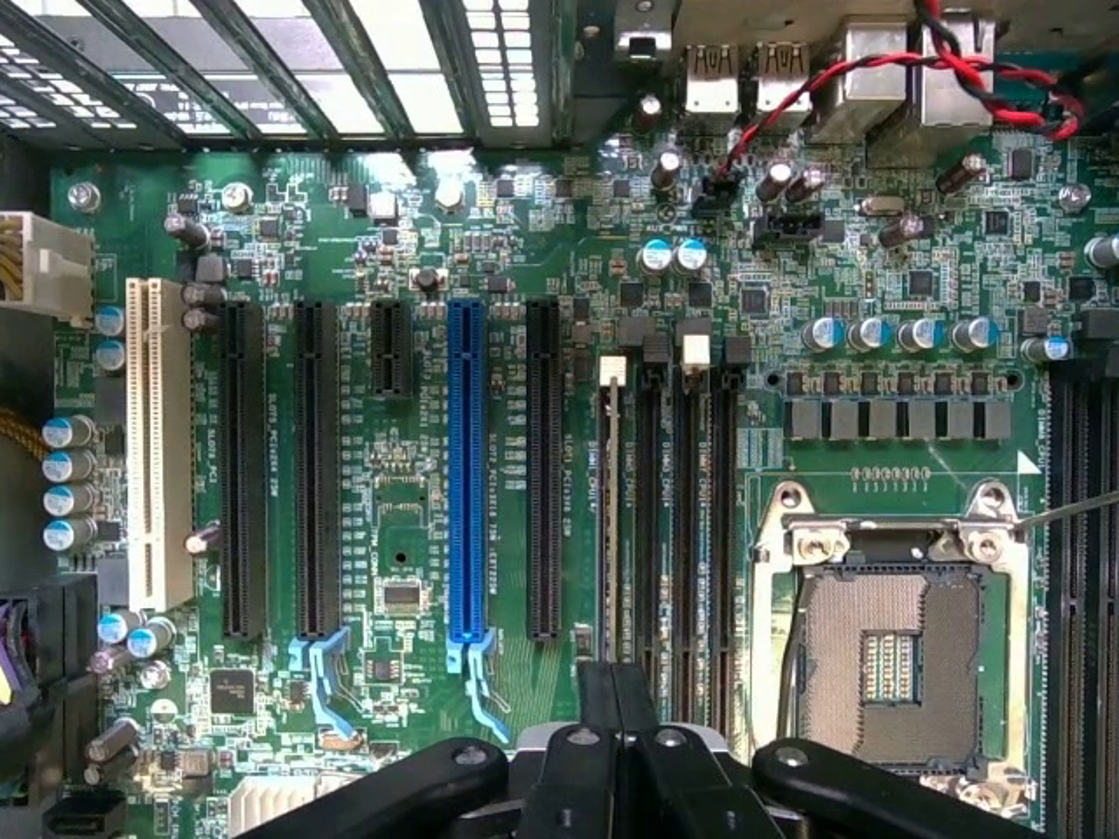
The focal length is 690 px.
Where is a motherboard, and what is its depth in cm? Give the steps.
Location: (457, 427)
Opposite edges: (78, 483), (1051, 470)
Size in pixels = √((1051 − 78)² + (483 − 470)²) = 973 px
Real size ≈ 27.0 cm
Depth = focal length × real size ÷ size in pixels = 690 × 27.0 ÷ 973 = 19.1 cm
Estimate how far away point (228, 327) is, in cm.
18.0
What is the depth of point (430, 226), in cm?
18.9
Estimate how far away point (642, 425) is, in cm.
18.8
